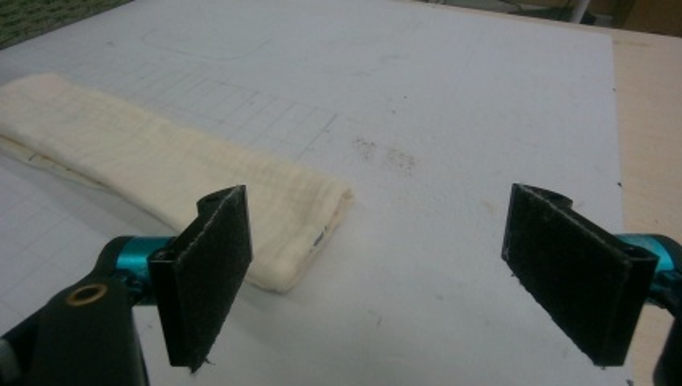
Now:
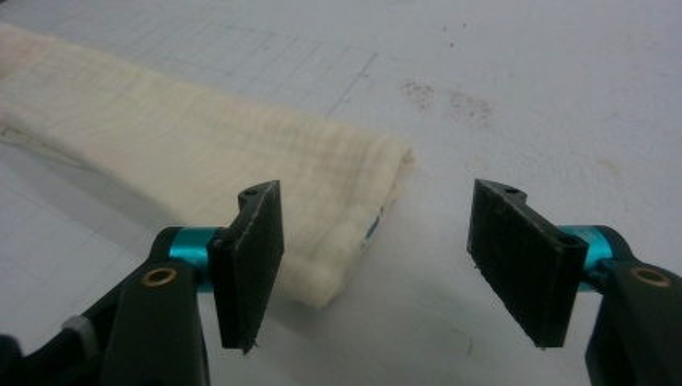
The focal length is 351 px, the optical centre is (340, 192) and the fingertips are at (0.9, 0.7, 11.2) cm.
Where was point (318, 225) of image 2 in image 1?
[282, 237]
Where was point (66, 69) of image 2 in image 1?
[89, 111]
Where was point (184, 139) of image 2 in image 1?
[185, 172]
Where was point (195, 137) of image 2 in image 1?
[194, 171]
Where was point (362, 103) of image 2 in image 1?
[322, 152]
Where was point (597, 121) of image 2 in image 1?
[486, 175]
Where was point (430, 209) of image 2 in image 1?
[363, 231]
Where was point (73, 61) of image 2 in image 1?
[94, 105]
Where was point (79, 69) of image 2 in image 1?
[100, 112]
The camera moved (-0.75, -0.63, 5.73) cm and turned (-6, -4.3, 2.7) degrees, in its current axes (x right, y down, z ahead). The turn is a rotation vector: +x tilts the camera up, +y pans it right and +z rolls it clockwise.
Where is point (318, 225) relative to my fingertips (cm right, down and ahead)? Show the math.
Same point in image 1: (282, 237)
Lens distortion: small
With the camera's turn undone = (282, 237) rotated by (6, 4.3, -2.7) degrees = (310, 202)
Shift in y = 202 - 225 = -23 px
Pixels from centre = 202 - 192 = 10 px
Depth = (focal length · move down - pixels from centre · move ahead) / shift = (351 · (-0.63) - 10 · 5.73) / (-23) = (-221.13 - 57.3) / (-23) = -278.43 / (-23) = 12.1 cm
Right of the camera = (x - centre x) · depth / focal length = (318 - 340) · 12.1 / 351 = -0.8 cm
Down from the camera = (y - centre y) · depth / focal length = (225 - 192) · 12.1 / 351 = 1.1 cm
Offset = (right, down, depth) - fingertips = (-0.8, 1.1, 12.1) - (0.9, 0.7, 11.2) = (-1.7, 0.4, 0.9) cm
Between the fingers? maybe
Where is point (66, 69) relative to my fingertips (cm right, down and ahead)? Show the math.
Same point in image 1: (89, 111)
Lens distortion: small
With the camera's turn undone = (89, 111) rotated by (6, 4.3, -2.7) degrees = (116, 88)
Shift in x = 116 - 66 = 50 px
Pixels from centre = 116 - 340 = -224 px
Depth = (focal length · move right - pixels from centre · move ahead) / shift = (351 · (-0.75) - (-224) · 5.73) / 50 = (-263.25 - (-1283.52)) / 50 = 1020.27 / 50 = 20.4 cm
Right of the camera ≈ -16.1 cm
Down from the camera ≈ -7.2 cm
Offset = (right, down, depth) - fingertips = (-16.1, -7.2, 20.4) - (0.9, 0.7, 11.2) = (-17.0, -7.9, 9.2) cm
Between the fingers? no
